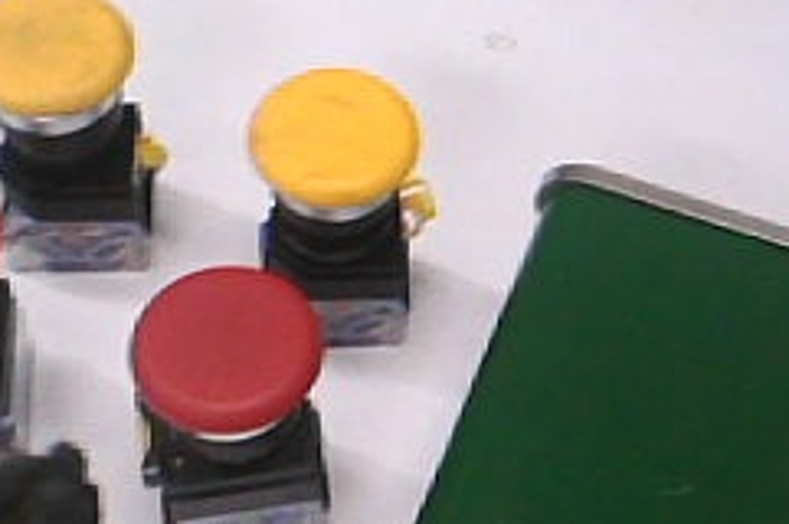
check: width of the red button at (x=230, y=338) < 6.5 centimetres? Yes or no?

Yes.

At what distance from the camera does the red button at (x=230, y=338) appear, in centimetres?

32.3

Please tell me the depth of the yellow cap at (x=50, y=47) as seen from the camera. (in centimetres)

36.3

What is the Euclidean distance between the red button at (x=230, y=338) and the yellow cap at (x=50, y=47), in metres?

0.088

